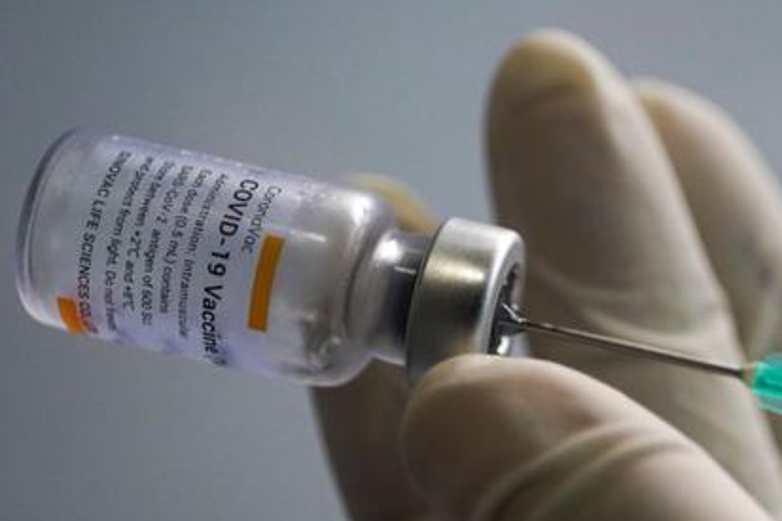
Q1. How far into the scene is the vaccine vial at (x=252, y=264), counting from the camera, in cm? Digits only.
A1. 10.9

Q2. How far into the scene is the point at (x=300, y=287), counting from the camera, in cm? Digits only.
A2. 10.9

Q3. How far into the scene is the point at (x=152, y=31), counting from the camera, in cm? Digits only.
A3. 12.6

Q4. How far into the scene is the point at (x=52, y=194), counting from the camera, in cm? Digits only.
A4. 11.2

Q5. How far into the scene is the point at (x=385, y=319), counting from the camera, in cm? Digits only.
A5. 11.3

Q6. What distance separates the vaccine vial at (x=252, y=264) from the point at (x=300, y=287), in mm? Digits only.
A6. 4

